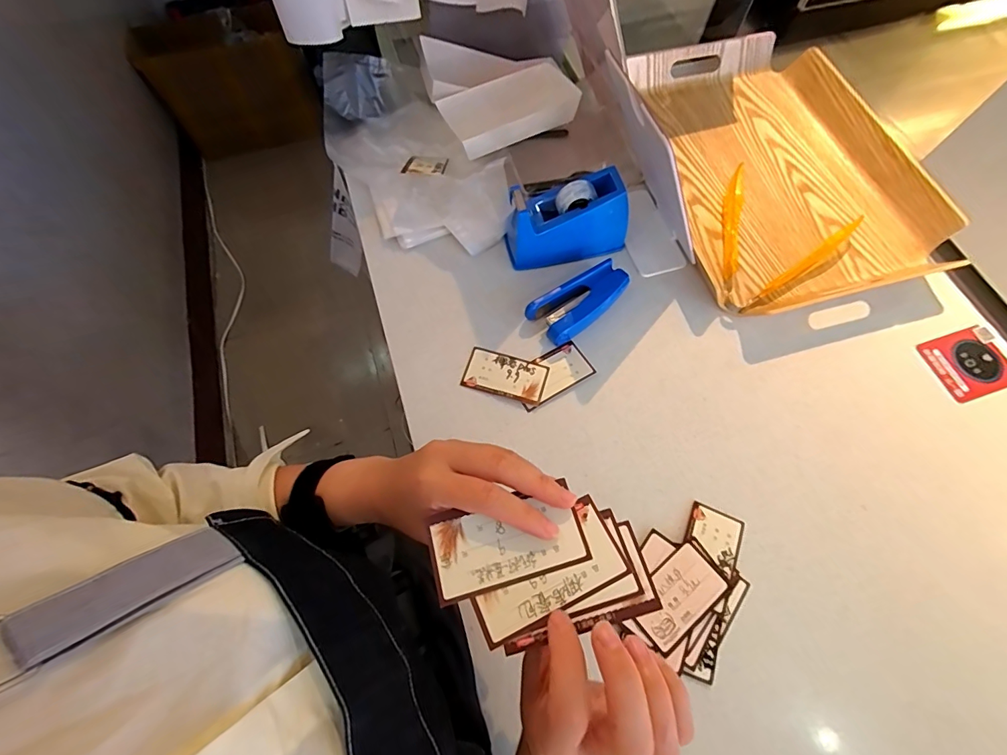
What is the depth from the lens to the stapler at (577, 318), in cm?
49.9
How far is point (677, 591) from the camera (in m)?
0.390
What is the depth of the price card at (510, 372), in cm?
48.1
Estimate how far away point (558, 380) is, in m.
0.477
